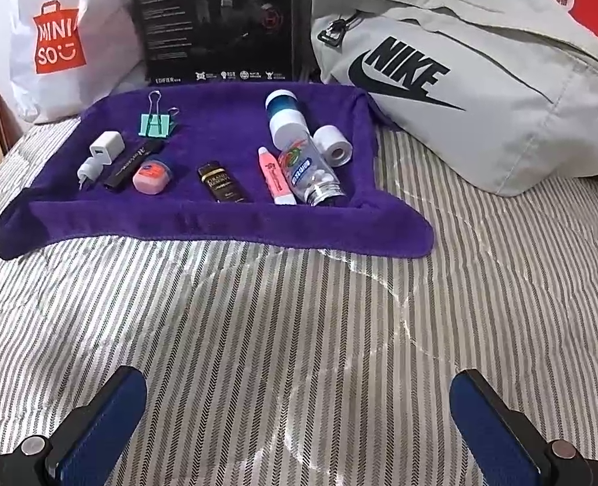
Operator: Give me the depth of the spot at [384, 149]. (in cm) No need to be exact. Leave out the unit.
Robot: 36
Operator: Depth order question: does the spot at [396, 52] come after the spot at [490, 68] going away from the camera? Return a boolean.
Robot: True
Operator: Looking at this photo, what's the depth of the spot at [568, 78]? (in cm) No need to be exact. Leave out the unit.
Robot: 21
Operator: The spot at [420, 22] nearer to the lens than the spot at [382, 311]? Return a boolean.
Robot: False
